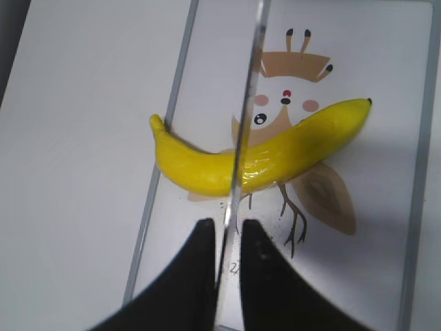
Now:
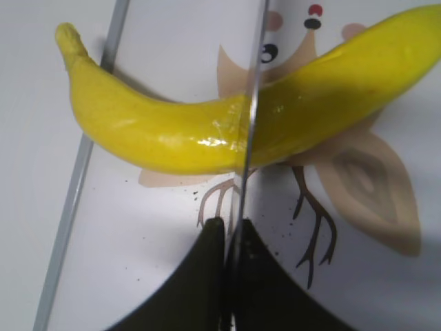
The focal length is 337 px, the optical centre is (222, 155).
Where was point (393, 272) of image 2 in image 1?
[341, 245]
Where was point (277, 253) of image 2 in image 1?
[272, 237]
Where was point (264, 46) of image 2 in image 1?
[258, 115]
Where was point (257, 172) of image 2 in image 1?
[257, 191]
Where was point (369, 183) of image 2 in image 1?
[323, 192]
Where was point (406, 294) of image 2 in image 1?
[350, 258]
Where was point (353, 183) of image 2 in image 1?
[314, 193]
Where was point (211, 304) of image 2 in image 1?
on the gripper
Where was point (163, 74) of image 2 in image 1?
[201, 134]
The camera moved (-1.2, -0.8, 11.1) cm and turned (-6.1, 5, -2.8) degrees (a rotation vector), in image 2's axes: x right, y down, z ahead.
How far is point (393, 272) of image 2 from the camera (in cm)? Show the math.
In image 1: (341, 245)
Lens distortion: small
Without the rotation = (341, 245) rotated by (6.1, -5, 2.8) degrees = (303, 210)
Parallax in x = 303 − 393 = -90 px
Pixels from centre = 303 − 222 = 81 px
Depth = (focal length × move right − pixels from centre × move ahead) / parallax = (337 × (-1.2) − 81 × 11.1) / (-90) = (-404.4 − 899.1) / (-90) = -1303.5 / (-90) = 14.5 cm
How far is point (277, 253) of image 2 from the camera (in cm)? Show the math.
In image 1: (272, 237)
Lens distortion: small
Without the rotation = (272, 237) rotated by (6.1, -5, 2.8) degrees = (238, 201)
Parallax in y = 201 − 253 = -52 px
Pixels from centre = 201 − 155 = 46 px
Depth = (focal length × move down − pixels from centre × move ahead) / parallax = (337 × (-0.8) − 46 × 11.1) / (-52) = (-269.6 − 510.6) / (-52) = -780.2 / (-52) = 15.0 cm
